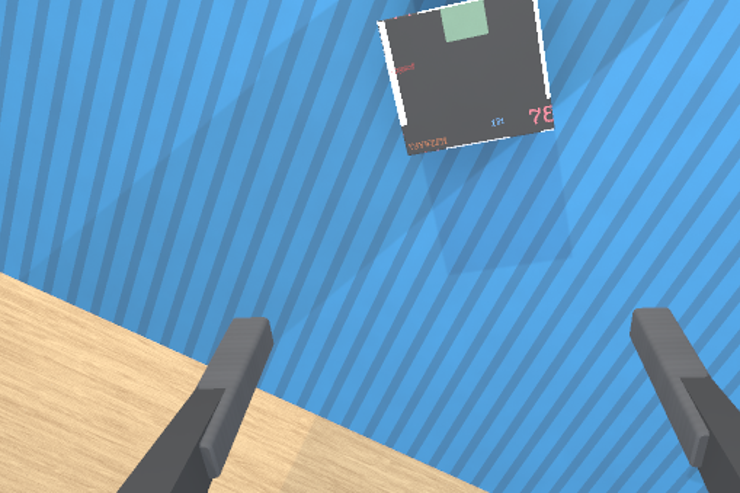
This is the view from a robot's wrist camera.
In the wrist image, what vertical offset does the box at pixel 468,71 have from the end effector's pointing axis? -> up 1.4 cm
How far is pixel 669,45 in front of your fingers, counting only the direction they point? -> 26.2 cm
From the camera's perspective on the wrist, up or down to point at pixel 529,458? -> down
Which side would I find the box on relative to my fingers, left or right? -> right
